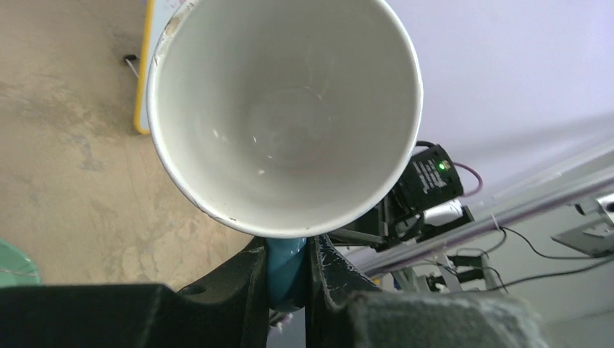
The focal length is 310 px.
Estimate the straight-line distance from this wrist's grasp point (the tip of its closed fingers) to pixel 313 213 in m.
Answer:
0.053

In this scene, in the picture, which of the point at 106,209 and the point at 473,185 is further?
the point at 473,185

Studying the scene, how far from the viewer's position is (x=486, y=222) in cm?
70.3

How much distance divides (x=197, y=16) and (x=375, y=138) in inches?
2.64

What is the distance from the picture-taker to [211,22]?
0.094 m

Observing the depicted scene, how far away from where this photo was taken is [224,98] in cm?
11.8

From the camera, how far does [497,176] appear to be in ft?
2.438

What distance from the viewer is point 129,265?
38.6 cm

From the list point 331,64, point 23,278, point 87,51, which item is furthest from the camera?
point 87,51

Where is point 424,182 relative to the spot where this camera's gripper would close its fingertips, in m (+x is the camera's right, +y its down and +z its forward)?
(0.113, -0.020, 0.141)

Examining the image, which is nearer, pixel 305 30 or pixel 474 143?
pixel 305 30

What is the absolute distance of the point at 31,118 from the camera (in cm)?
36.5

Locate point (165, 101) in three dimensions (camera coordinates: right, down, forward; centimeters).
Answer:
(-4.3, -2.2, 9.1)

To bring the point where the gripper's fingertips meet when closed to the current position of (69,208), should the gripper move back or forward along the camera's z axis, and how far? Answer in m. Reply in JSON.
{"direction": "forward", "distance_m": 0.208}

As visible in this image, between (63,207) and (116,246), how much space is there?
0.073 metres

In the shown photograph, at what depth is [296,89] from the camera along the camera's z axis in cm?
13.5

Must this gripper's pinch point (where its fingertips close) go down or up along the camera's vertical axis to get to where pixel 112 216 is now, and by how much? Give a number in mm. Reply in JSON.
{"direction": "down", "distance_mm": 26}

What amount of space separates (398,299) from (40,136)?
1.552 ft

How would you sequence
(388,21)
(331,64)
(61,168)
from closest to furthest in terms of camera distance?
(388,21), (331,64), (61,168)

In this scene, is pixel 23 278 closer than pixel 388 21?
No

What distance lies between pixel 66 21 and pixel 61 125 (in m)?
0.202

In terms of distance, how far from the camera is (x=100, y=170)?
40.9cm

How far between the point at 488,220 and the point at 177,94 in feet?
2.501

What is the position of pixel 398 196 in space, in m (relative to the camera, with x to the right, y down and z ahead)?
(0.086, 0.020, 0.308)

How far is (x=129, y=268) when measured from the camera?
1.260 feet

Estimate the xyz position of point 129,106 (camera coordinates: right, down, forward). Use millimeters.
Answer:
(-297, -116, 506)

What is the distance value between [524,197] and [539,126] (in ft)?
0.531
